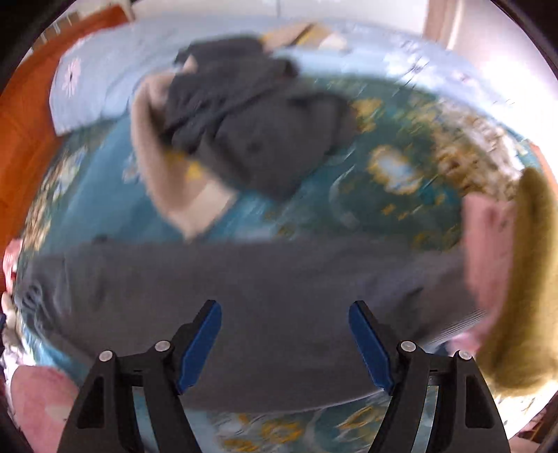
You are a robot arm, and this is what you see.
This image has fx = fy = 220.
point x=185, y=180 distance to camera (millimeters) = 270
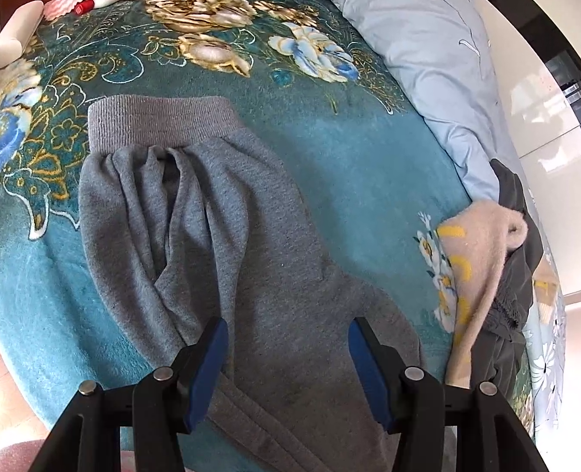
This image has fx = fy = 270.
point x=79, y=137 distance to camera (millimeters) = 176
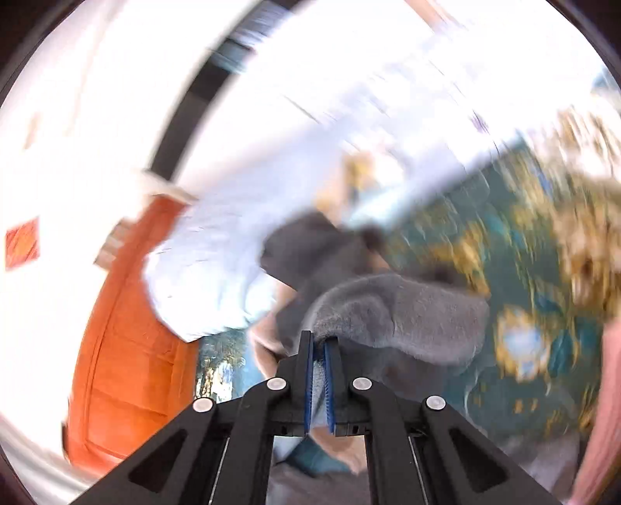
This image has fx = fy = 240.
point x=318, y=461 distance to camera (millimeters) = 328
